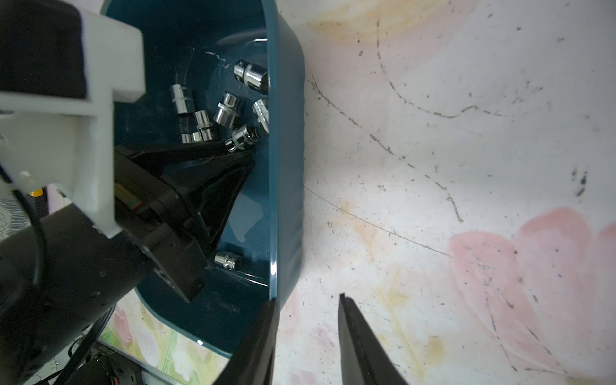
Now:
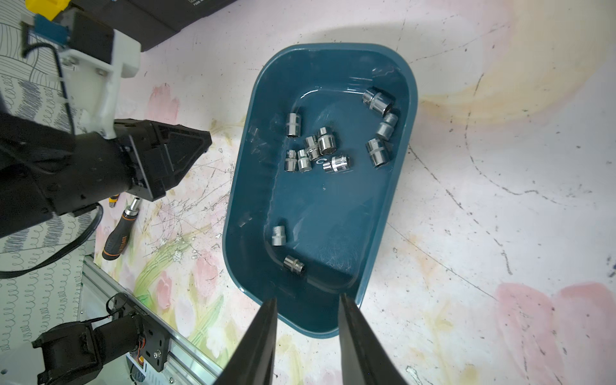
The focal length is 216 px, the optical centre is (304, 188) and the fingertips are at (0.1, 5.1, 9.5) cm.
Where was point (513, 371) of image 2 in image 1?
[482, 333]
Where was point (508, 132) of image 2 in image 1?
[429, 35]
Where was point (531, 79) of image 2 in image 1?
out of view
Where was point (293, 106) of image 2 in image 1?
[176, 76]
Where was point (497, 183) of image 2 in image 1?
[427, 110]
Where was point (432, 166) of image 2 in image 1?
[348, 109]
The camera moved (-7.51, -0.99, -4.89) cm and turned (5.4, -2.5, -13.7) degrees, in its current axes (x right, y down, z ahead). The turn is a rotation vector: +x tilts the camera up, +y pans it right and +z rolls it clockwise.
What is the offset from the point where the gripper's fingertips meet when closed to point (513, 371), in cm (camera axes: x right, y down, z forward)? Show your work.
Same point in image 1: (482, 333)
Lens distortion: small
With the camera's turn undone = (482, 333) rotated by (-5.4, 2.5, 13.7) degrees = (467, 416)
Shift in x = 467 − 513 = -46 px
Pixels from centre = 467 − 304 = 163 px
Depth = (focal length × move right − pixels from centre × move ahead) / shift = (216 × (-7.51) − 163 × (-4.89)) / (-46) = (-1622.16 − (-797.07)) / (-46) = -825.09 / (-46) = 17.9 cm
Right of the camera ≈ 17.4 cm
Down from the camera ≈ 14.2 cm
From the fingertips = (right, down, depth) − fingertips = (17.4, 14.2, 17.9) − (0.1, 5.1, 9.5) = (17.3, 9.1, 8.4) cm
Would the fingertips close on that exact spot? no
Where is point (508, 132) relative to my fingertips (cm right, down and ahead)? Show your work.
Same point in image 1: (429, 35)
Lens distortion: small
With the camera's turn undone = (429, 35) rotated by (-5.4, 2.5, 13.7) degrees = (465, 93)
Shift in x = 465 − 508 = -43 px
Pixels from centre = 465 − 304 = 161 px
Depth = (focal length × move right − pixels from centre × move ahead) / shift = (216 × (-7.51) − 161 × (-4.89)) / (-43) = (-1622.16 − (-787.29)) / (-43) = -834.87 / (-43) = 19.4 cm
Right of the camera ≈ 18.4 cm
Down from the camera ≈ -4.7 cm
From the fingertips = (right, down, depth) − fingertips = (18.4, -4.7, 19.4) − (0.1, 5.1, 9.5) = (18.3, -9.8, 9.9) cm
Would the fingertips close on that exact spot? no
